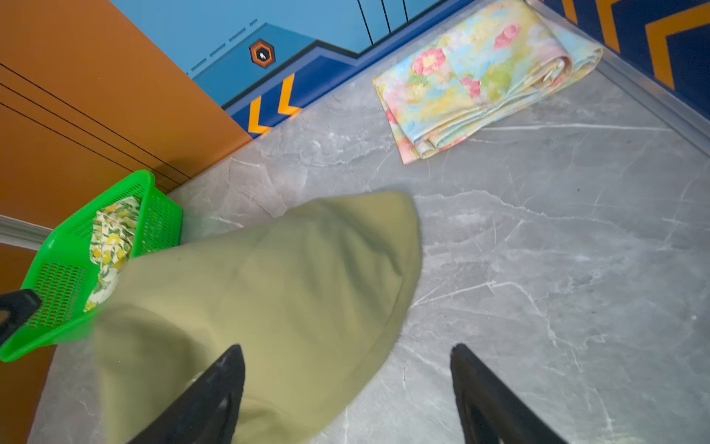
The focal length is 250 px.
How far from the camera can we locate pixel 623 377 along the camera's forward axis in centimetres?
20.5

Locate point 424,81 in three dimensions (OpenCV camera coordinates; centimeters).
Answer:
(12.2, -19.5, 38.7)

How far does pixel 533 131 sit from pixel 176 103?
60.2 cm

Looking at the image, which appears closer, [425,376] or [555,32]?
[425,376]

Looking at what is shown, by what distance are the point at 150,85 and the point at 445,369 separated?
61.9cm

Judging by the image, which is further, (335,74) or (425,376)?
(335,74)

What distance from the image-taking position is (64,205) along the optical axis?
0.613m

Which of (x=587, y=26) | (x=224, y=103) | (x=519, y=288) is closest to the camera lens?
(x=519, y=288)

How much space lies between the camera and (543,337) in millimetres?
234

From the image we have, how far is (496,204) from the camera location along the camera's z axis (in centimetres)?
29.6

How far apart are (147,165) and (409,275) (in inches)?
24.93

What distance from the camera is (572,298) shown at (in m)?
0.236

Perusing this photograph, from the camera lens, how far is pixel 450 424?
23.8cm

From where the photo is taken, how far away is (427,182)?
34.3 cm

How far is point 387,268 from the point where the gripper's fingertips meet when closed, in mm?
214

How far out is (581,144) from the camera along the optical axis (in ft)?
0.926

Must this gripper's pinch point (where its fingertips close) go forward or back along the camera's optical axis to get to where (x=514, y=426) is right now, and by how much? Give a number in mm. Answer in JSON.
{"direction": "back", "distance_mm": 35}

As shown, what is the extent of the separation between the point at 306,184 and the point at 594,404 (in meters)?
0.409

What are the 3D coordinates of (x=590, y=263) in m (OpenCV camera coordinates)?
(0.236, 0.044, 0.240)

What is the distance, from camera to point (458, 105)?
1.125ft

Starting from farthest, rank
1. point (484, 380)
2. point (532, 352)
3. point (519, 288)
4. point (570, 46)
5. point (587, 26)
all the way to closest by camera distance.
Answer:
point (587, 26) → point (570, 46) → point (519, 288) → point (532, 352) → point (484, 380)

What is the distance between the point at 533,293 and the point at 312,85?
49.9 cm

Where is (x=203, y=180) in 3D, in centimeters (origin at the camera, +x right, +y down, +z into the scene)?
(-33.3, -7.5, 57.8)

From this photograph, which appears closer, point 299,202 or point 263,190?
point 299,202

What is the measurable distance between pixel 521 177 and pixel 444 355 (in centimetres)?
21.2

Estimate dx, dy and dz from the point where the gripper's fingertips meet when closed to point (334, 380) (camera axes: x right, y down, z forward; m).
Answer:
(-0.012, 0.120, 0.180)

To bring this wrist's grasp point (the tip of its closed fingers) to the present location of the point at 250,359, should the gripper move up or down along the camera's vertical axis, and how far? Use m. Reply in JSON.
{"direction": "down", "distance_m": 0.090}
